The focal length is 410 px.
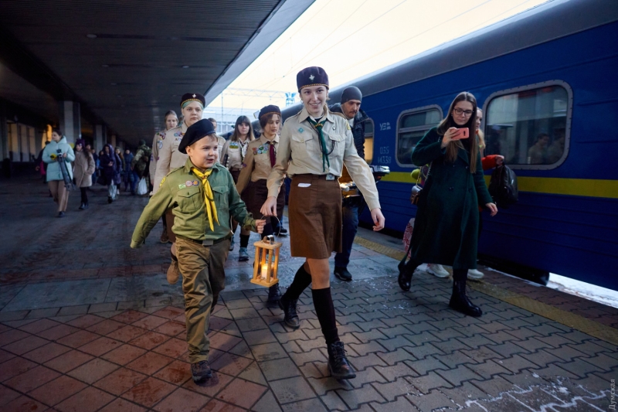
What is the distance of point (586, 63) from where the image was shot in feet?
13.7

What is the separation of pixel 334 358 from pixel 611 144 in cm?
345

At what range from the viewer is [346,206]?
4797 mm

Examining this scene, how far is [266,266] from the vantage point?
3396 mm

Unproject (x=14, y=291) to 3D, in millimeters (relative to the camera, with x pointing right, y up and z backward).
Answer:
(-3058, -882, -4266)

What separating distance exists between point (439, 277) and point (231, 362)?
308 centimetres

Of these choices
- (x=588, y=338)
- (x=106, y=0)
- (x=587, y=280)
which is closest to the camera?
(x=588, y=338)

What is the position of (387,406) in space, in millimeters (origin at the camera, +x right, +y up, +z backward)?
(453, -1161, -2375)

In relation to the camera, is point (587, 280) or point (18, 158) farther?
point (18, 158)

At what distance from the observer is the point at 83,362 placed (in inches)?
111

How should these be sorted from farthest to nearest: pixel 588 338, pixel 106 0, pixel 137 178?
pixel 137 178, pixel 106 0, pixel 588 338

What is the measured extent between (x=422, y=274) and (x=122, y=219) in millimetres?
7059

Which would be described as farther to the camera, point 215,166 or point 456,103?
point 456,103

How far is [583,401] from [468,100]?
2.49 metres

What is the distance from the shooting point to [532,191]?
4.74 metres

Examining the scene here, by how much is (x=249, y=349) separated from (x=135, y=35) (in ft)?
30.1

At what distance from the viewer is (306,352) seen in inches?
119

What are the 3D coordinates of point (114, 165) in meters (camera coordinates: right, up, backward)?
(-6.02, 1.24, -12.73)

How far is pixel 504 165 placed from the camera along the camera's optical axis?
454 centimetres

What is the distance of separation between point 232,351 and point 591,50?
4.44 meters

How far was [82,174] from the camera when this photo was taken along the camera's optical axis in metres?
11.0

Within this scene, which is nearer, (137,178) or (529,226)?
(529,226)

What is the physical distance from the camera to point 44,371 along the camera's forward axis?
8.86 feet
